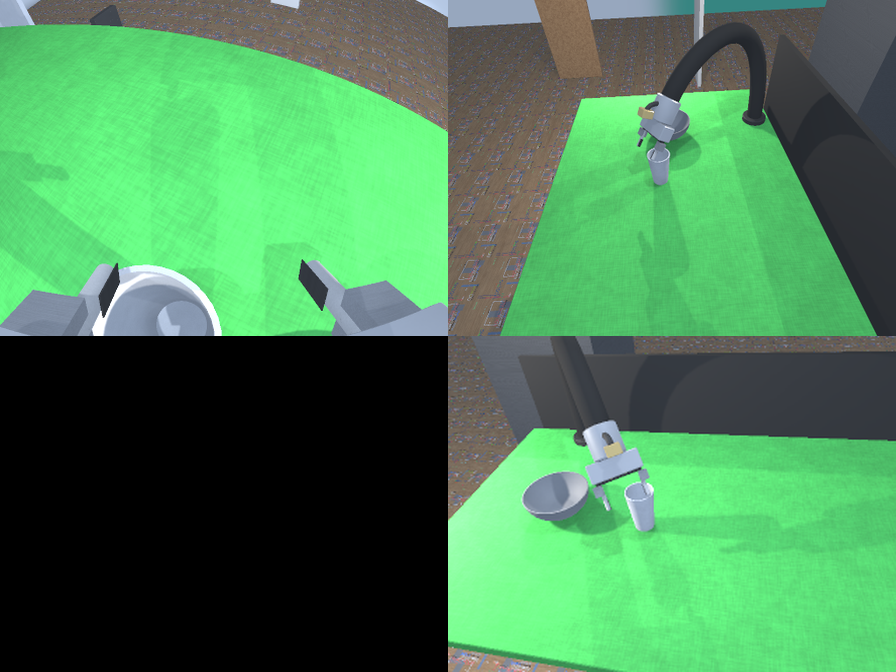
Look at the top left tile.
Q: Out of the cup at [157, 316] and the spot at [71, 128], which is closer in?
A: cup at [157, 316]
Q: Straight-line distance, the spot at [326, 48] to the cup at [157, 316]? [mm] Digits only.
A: 2028
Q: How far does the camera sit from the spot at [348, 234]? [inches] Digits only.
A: 8.8
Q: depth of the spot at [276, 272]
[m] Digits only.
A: 0.209
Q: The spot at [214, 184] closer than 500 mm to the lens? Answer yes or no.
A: Yes
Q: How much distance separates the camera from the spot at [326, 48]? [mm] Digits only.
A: 1727
